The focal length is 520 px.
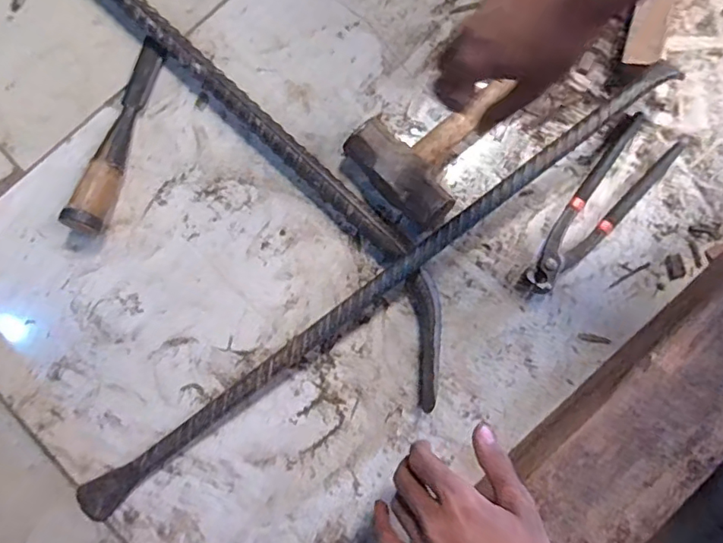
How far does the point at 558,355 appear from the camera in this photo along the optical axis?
51.5 centimetres

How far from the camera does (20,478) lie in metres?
0.484

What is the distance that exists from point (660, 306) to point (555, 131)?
206 mm

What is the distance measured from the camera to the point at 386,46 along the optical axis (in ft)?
1.894

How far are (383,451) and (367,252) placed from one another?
193 mm

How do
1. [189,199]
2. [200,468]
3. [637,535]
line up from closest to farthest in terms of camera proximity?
[637,535]
[200,468]
[189,199]

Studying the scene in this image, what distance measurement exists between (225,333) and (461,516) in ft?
0.919

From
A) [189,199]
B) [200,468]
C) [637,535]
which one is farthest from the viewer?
[189,199]

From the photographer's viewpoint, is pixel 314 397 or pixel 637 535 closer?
pixel 637 535

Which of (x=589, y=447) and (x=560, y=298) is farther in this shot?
(x=560, y=298)

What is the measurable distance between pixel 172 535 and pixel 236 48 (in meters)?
0.501

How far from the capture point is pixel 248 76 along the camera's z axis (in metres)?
0.564

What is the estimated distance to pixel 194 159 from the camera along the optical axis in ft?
1.800

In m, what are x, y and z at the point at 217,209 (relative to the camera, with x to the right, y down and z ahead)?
(-0.151, -0.065, 0.540)

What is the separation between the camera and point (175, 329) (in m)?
0.514

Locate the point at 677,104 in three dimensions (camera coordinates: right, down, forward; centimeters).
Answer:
(34.0, -18.1, 56.8)

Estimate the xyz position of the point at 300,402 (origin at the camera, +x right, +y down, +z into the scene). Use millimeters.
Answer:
(-59, 126, 503)

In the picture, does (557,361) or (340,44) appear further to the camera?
(340,44)

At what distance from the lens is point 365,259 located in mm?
531

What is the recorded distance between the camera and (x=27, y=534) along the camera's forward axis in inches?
18.73

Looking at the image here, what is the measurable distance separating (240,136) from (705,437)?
1.601 feet

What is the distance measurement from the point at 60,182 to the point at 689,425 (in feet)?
2.016

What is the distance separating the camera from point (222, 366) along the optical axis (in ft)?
1.671
